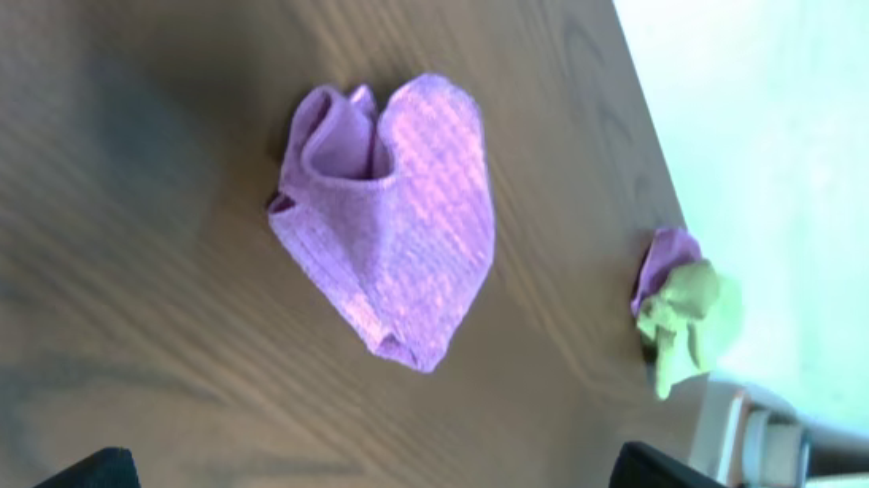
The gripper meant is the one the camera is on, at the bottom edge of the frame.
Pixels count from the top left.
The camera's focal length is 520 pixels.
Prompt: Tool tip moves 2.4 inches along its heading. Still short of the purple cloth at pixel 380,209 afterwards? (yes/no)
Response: yes

